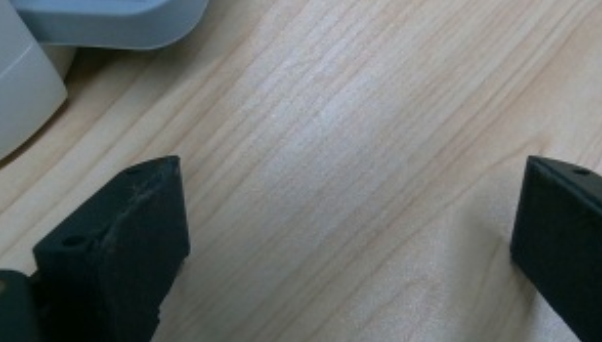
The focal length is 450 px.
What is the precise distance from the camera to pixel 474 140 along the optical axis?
115mm

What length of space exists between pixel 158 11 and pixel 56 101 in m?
0.041

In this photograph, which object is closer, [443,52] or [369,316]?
[369,316]

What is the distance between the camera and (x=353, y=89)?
124mm

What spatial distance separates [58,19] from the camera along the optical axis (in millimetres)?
99

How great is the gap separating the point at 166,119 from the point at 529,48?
0.345ft

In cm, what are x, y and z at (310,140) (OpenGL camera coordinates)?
(0.3, 0.8, -11.6)

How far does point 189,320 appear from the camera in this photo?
0.315 ft

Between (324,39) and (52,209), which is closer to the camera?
(52,209)

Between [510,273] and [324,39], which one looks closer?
[510,273]

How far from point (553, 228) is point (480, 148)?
3.9cm

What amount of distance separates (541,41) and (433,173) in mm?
58

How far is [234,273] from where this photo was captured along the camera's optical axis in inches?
3.96

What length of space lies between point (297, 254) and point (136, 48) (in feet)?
0.194

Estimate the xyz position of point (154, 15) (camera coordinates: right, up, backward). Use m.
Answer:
(-0.031, 0.033, -0.097)

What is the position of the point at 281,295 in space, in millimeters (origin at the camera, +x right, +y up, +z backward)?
(-4, -28, -98)

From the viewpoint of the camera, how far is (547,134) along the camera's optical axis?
11.5 centimetres

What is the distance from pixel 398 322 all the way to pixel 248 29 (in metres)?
0.092

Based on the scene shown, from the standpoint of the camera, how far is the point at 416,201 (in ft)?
0.353

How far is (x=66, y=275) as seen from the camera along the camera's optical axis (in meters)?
0.065

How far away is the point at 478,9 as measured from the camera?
13.7 cm
